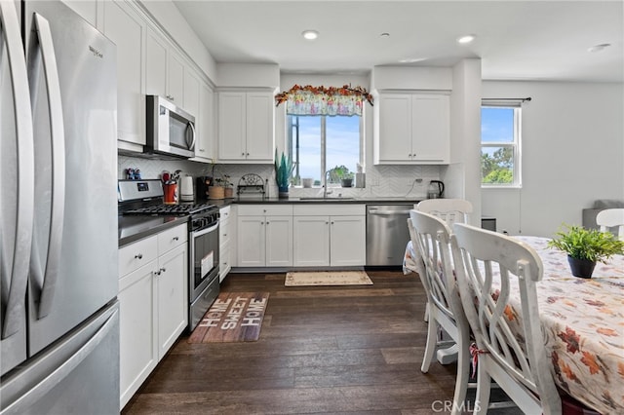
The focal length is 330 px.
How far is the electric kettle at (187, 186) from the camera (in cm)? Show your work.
Edge pixels: (186, 175), (187, 201)
Physical size ≈ 28.7 cm
Size in pixels = √((187 - 186)² + (201 - 175)²) = 26 px
Distance = focal length × physical size / size in pixels = 330 × 28.7 / 26 = 364.3 cm
